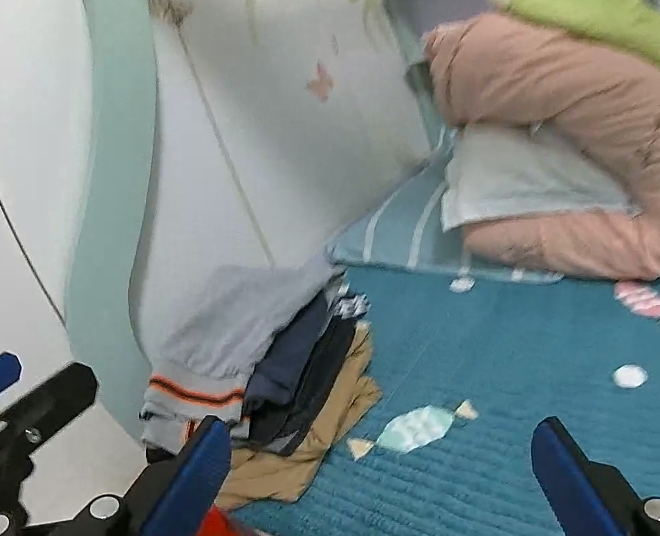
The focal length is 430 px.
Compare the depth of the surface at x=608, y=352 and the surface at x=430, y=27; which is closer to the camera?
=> surface at x=608, y=352
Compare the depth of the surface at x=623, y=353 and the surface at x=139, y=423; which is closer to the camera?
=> surface at x=623, y=353
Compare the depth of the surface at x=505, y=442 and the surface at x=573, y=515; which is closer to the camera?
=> surface at x=573, y=515
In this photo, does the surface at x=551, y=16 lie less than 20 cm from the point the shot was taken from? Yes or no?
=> No
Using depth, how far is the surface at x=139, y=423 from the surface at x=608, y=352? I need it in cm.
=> 70.5
